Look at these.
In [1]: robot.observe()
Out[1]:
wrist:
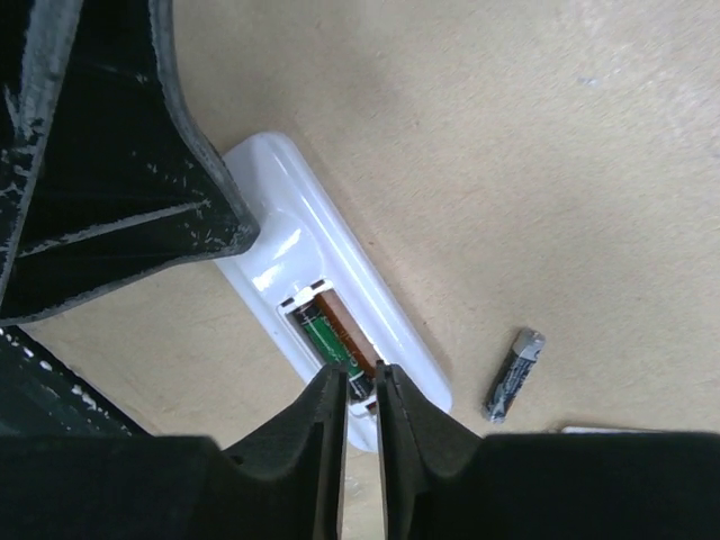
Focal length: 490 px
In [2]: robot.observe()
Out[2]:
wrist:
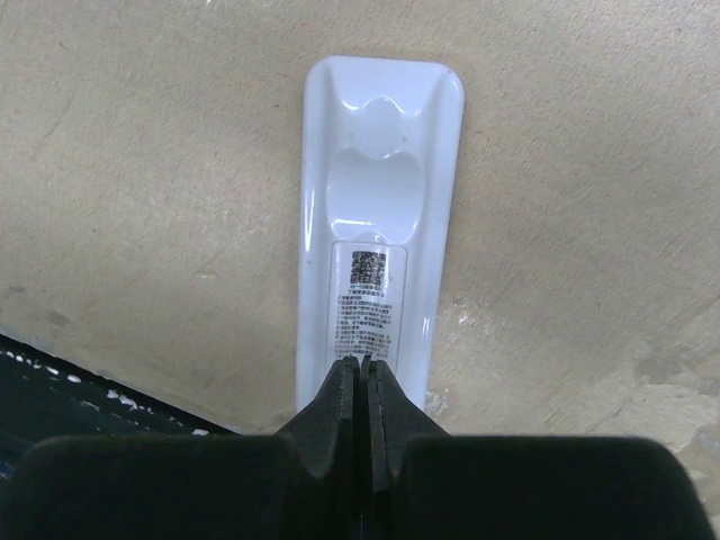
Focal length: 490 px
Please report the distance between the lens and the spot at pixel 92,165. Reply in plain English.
18.0 centimeters, roughly.
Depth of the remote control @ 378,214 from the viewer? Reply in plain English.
Its depth is about 15.1 centimeters.
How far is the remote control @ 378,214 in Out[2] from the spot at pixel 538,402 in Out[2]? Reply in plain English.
~10.3 centimeters
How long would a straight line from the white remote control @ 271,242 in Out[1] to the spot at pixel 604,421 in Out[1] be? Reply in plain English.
Close to 16.2 centimeters.
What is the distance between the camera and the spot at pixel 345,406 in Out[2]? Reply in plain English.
Approximately 10.0 centimeters.
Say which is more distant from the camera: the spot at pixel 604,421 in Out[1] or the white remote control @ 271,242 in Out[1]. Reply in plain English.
The spot at pixel 604,421 in Out[1] is the more distant one.
